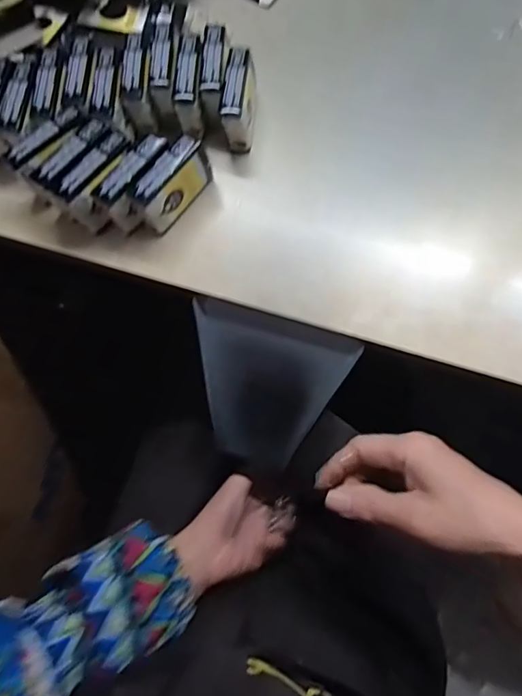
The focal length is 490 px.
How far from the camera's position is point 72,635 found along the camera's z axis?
1.382ft

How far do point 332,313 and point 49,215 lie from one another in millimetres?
264

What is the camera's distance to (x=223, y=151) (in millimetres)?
441

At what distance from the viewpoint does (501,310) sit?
0.382 metres

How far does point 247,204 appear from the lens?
42.8 cm

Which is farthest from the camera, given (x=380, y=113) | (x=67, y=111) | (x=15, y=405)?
(x=15, y=405)

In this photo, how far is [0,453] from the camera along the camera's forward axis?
595 millimetres

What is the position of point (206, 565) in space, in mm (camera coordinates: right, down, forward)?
(-43, 188, 500)

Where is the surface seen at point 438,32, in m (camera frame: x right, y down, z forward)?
(0.188, -0.337, 0.445)

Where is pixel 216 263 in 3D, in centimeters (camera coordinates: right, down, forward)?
(-3.5, -7.6, 41.8)

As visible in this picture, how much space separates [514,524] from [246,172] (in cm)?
34.2

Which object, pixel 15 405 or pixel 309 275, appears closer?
pixel 309 275

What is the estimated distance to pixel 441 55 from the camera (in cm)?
44.3

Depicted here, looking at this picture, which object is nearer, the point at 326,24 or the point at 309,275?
the point at 309,275

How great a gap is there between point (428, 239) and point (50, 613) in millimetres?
421

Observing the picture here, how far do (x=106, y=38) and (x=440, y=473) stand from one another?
43.8 cm

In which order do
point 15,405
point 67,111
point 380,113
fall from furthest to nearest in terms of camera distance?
point 15,405, point 380,113, point 67,111

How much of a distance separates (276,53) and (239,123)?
12.2 centimetres

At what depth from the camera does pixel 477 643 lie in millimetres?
1009

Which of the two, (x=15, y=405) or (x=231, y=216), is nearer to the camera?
(x=231, y=216)

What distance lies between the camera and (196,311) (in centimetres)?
42.5

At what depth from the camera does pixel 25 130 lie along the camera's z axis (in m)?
0.399

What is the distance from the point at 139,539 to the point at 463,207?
413 mm
